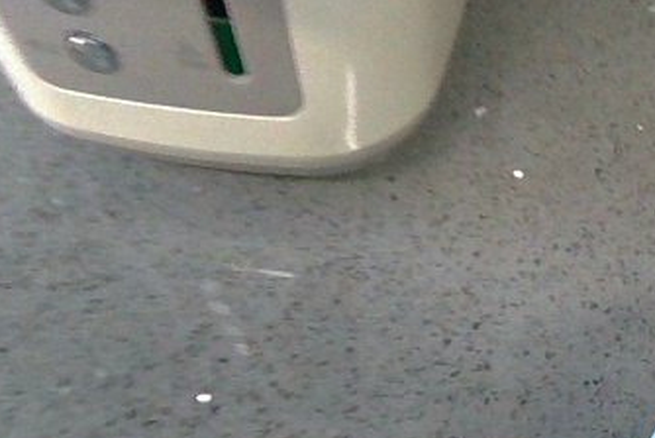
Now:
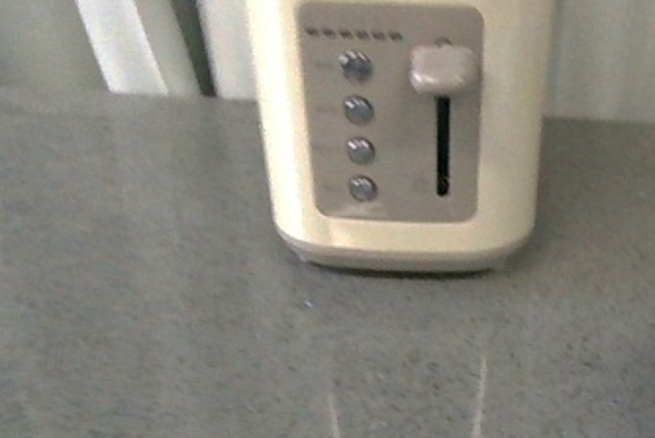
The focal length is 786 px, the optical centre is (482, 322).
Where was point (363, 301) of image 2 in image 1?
[150, 212]
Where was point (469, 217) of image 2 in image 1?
[292, 108]
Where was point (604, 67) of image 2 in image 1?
out of view
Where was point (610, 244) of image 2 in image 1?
[574, 116]
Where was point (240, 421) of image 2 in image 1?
out of view
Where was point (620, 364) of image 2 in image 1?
[518, 387]
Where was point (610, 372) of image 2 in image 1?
[498, 402]
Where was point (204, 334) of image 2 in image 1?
out of view
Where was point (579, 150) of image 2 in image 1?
out of view
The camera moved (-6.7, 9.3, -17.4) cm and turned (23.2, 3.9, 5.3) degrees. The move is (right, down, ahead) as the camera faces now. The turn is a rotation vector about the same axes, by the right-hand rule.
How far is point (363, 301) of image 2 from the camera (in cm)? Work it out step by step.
Same point in image 1: (150, 212)
Lens distortion: small
With the camera's turn undone = (150, 212) rotated by (-23.2, -3.9, -5.3) degrees = (77, 574)
Parallax in x = 77 − 363 = -286 px
Pixels from centre = 77 − 482 = -405 px
Depth = (focal length × move right − pixels from centre × move ahead) / parallax = (786 × (-6.7) − (-405) × (-17.4)) / (-286) = (-5266.2 − 7047) / (-286) = -12313.2 / (-286) = 43.1 cm
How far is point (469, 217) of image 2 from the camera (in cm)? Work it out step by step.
Same point in image 1: (292, 108)
Lens distortion: small
With the camera's turn undone = (292, 108) rotated by (-23.2, -3.9, -5.3) degrees = (234, 452)
Parallax in x = 234 − 469 = -235 px
Pixels from centre = 234 − 482 = -248 px
Depth = (focal length × move right − pixels from centre × move ahead) / parallax = (786 × (-6.7) − (-248) × (-17.4)) / (-235) = (-5266.2 − 4315.2) / (-235) = -9581.4 / (-235) = 40.8 cm
